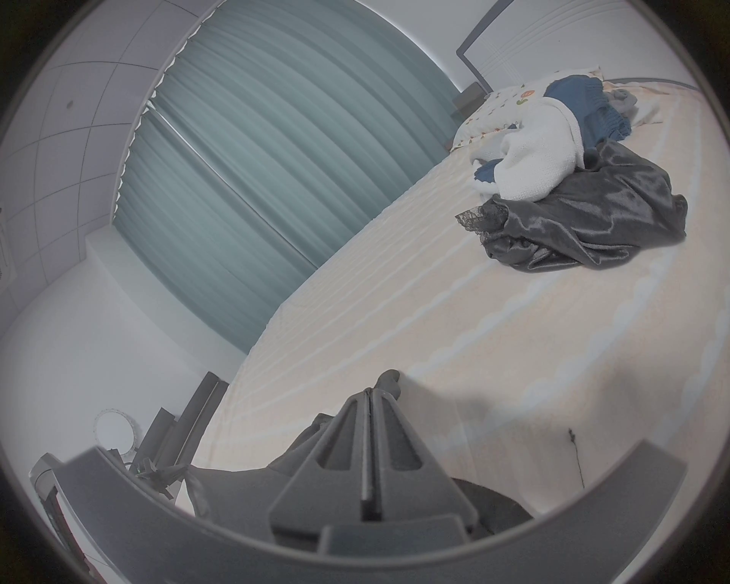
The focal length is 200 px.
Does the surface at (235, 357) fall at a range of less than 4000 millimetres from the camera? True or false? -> true
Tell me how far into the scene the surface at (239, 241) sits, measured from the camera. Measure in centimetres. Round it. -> 149 centimetres
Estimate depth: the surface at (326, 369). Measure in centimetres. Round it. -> 32 centimetres
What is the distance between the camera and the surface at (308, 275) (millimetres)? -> 1634 millimetres
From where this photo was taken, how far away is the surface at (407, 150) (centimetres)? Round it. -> 115 centimetres
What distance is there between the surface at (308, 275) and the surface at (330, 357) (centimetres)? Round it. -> 138 centimetres
